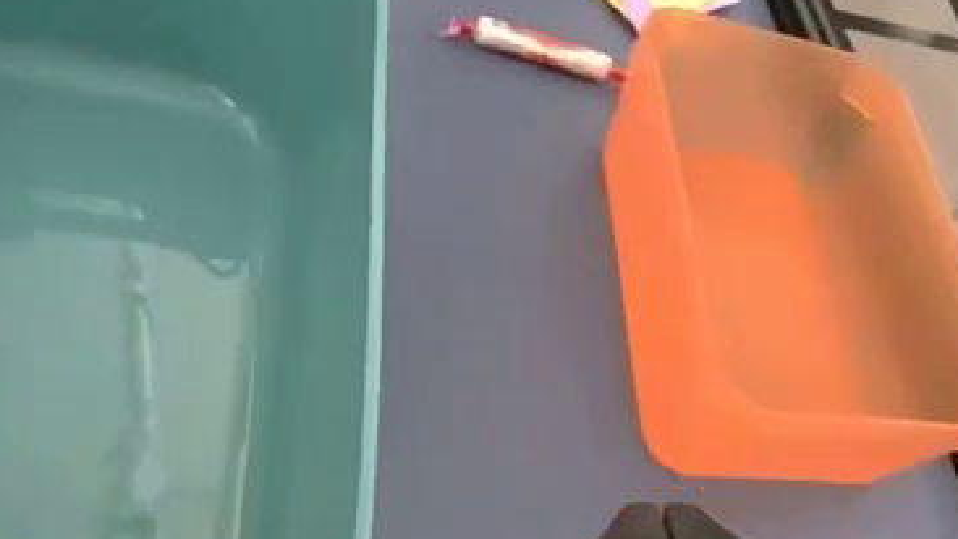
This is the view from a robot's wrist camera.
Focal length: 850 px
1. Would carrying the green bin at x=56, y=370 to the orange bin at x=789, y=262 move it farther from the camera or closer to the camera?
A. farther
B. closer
A
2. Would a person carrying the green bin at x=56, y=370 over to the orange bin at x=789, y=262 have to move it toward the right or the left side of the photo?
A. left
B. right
B
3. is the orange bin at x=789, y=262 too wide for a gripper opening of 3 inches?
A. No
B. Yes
B
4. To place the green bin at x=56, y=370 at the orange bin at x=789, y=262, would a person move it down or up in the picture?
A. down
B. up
B
